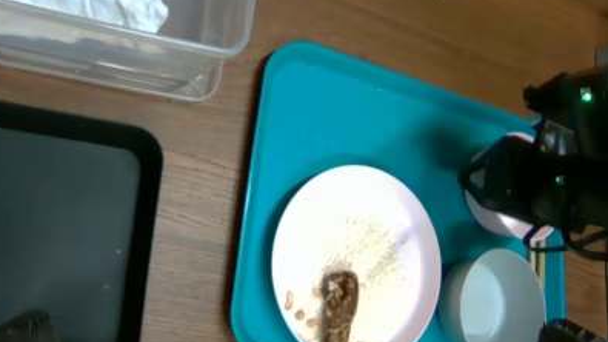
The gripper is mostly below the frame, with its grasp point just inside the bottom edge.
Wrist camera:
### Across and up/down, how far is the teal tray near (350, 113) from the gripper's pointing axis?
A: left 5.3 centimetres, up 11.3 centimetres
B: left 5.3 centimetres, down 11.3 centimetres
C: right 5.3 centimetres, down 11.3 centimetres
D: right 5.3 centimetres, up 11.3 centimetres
C

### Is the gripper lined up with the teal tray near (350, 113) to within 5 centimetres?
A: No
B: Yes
A

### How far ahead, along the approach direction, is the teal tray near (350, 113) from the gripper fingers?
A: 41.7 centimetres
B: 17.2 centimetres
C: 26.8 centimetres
A

